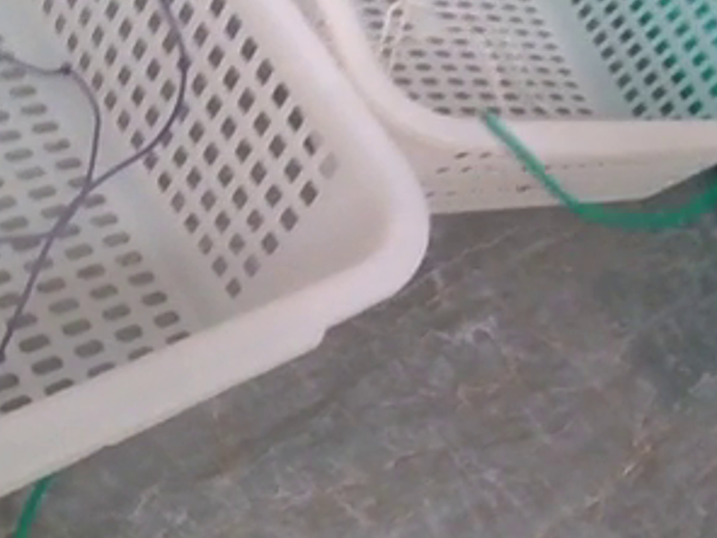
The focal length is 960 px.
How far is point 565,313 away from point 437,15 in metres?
0.18

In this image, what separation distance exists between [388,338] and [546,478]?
0.292ft

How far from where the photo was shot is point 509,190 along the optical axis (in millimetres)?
426

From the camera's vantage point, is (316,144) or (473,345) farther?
(473,345)

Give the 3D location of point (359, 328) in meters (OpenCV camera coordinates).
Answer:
(0.001, 0.025, 0.400)

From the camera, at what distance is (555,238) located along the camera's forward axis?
47.3 cm

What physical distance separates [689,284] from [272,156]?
0.860ft

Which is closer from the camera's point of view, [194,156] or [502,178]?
[194,156]

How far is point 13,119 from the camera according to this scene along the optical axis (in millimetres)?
385

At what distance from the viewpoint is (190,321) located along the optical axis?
365mm

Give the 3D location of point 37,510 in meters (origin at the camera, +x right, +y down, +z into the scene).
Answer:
(-0.104, 0.079, 0.312)

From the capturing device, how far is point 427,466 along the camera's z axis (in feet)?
1.23

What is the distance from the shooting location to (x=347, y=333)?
1.299 ft

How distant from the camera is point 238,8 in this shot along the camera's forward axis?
1.094ft

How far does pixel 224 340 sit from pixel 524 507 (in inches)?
7.26

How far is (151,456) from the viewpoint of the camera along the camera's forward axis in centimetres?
33.6

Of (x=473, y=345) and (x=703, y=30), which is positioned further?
(x=703, y=30)

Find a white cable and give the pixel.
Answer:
[391,25]
